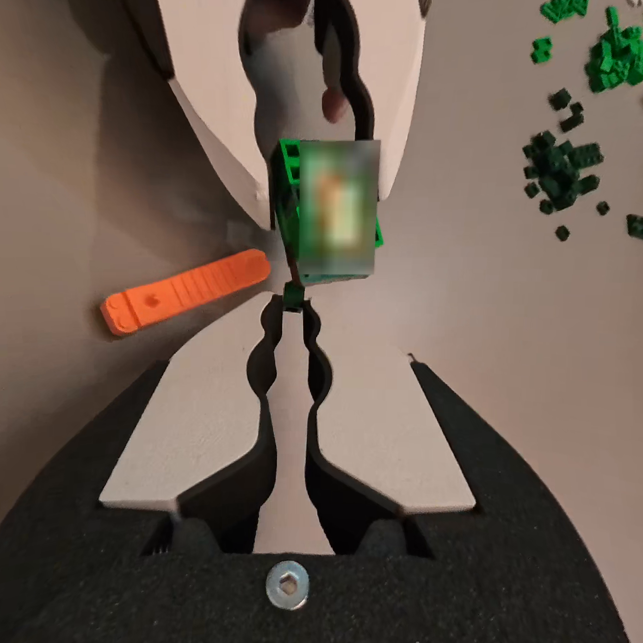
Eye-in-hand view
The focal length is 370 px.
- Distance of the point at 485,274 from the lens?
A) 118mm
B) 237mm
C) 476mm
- B
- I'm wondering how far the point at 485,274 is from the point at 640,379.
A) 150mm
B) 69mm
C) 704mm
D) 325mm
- A
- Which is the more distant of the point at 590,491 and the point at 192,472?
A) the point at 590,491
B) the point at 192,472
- A
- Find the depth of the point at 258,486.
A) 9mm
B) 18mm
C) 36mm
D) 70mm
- D
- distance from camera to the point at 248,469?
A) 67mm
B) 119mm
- A
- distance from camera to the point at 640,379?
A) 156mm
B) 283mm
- B
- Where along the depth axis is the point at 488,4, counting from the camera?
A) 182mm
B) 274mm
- B
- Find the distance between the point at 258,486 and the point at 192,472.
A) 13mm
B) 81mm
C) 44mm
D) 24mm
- A
